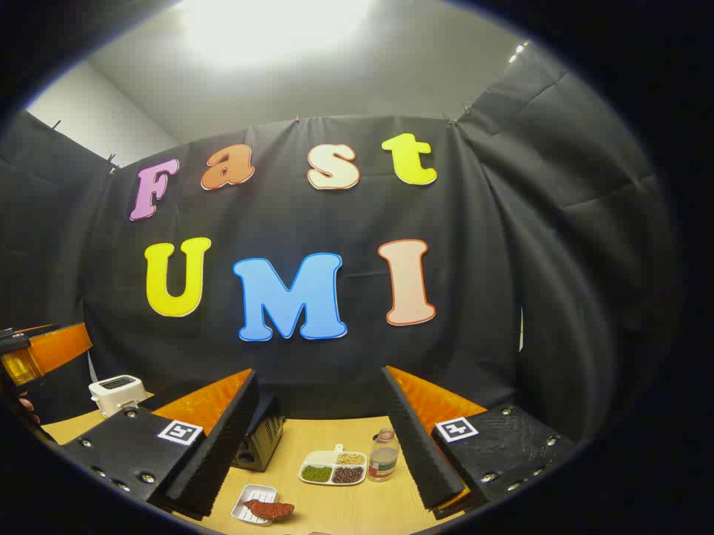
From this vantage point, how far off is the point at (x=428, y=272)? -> 75.5 centimetres
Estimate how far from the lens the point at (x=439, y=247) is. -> 77.4 centimetres
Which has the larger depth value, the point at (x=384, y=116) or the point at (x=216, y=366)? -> the point at (x=384, y=116)
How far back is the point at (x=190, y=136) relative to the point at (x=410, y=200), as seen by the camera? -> 103.4 centimetres
